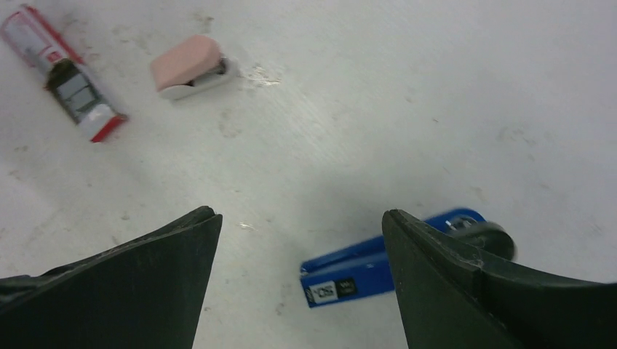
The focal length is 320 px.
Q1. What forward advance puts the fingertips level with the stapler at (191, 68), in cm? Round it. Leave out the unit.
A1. 13

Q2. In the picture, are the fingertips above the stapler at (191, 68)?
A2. no

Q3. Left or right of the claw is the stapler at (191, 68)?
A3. left

